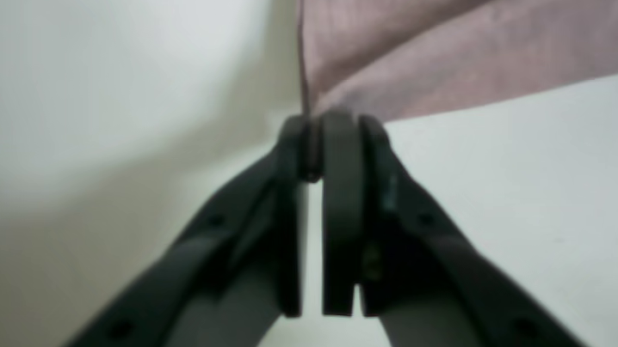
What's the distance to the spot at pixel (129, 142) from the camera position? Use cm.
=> Its depth is about 23.4 cm.
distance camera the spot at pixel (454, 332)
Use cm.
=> Roughly 6.9 cm.
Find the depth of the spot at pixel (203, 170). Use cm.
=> Approximately 22.0 cm.
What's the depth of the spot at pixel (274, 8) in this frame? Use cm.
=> Approximately 20.0 cm.
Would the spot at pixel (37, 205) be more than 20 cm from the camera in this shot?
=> Yes.
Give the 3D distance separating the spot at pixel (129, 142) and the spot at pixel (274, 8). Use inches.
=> ~3.8 in
